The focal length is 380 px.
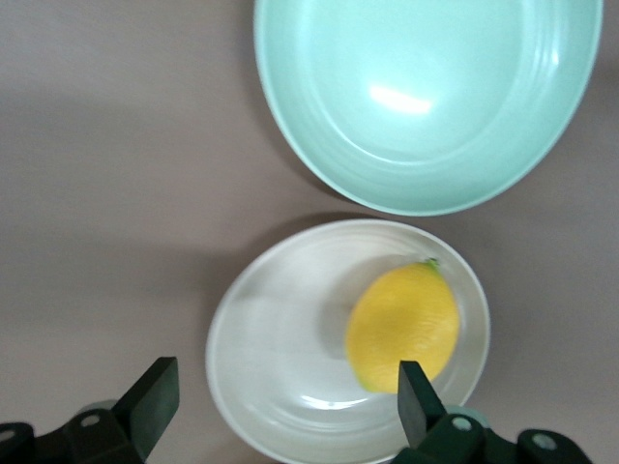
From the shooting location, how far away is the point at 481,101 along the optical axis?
241mm

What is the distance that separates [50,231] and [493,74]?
29.6 centimetres

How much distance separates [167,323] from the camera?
259 millimetres

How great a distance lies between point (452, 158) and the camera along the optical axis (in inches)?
9.72

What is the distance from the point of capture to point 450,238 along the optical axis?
0.886 ft

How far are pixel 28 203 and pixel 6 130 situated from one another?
0.043 m

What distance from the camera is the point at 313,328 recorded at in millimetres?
271

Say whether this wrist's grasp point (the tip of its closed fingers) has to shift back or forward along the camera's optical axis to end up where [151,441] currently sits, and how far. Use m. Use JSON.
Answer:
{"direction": "back", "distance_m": 0.038}

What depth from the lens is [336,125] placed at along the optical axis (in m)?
0.230

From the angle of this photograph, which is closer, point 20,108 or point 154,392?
point 154,392

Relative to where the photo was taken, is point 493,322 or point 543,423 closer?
point 493,322

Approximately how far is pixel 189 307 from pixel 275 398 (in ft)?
0.309

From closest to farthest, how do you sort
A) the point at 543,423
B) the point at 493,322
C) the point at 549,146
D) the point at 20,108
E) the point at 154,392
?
the point at 154,392 < the point at 20,108 < the point at 549,146 < the point at 493,322 < the point at 543,423

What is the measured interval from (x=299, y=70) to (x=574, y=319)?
294 millimetres

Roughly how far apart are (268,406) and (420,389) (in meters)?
0.181

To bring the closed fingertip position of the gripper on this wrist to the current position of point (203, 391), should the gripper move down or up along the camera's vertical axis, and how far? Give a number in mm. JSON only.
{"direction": "down", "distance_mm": 54}

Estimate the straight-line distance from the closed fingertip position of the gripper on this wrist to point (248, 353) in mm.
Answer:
107

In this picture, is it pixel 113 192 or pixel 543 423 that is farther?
pixel 543 423

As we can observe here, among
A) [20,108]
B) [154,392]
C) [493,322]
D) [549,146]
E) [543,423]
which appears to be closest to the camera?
[154,392]

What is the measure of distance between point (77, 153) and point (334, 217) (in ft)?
0.531

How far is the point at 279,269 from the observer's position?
0.814 ft

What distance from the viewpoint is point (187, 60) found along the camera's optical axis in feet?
0.705

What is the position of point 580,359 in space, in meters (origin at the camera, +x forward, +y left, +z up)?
(0.321, -0.232, -0.106)

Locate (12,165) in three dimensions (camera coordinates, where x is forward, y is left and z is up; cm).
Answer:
(21.8, 17.6, 4.1)

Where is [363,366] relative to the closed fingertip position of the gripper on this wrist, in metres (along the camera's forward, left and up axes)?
(0.062, -0.041, -0.017)

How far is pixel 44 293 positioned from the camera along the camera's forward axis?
242mm

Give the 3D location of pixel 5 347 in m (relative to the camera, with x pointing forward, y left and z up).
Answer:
(0.248, 0.205, -0.074)
